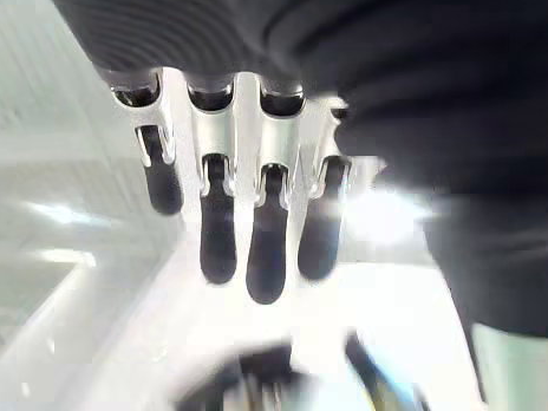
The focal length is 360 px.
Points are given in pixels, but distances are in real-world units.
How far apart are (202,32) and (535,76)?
0.06 m

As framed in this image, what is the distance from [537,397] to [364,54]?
0.07 m

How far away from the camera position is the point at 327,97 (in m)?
0.07

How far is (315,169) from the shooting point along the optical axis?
14.8cm

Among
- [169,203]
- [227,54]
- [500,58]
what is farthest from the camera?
[169,203]

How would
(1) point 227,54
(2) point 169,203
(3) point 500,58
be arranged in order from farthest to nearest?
1. (2) point 169,203
2. (1) point 227,54
3. (3) point 500,58

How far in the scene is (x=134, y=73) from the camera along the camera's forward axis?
0.328ft

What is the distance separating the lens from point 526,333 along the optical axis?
0.06 m

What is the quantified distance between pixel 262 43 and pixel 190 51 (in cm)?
2.1

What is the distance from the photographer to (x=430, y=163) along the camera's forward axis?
0.210ft

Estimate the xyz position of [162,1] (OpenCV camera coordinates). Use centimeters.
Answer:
(-2.2, -4.0, 6.8)

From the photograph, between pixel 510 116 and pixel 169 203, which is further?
pixel 169 203

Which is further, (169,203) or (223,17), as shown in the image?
(169,203)

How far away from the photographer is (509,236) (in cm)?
5.7

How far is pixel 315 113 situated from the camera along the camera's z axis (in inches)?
6.70

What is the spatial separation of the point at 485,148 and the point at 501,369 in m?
0.05

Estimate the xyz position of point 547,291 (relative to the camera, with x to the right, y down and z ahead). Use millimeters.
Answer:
(42, 13, 57)

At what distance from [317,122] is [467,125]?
0.12 meters

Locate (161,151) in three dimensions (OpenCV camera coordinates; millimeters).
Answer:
(-47, -22, 145)

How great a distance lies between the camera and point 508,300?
63mm

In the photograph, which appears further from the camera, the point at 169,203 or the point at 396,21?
the point at 169,203

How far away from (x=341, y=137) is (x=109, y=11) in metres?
0.06

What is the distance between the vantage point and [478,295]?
2.64 inches
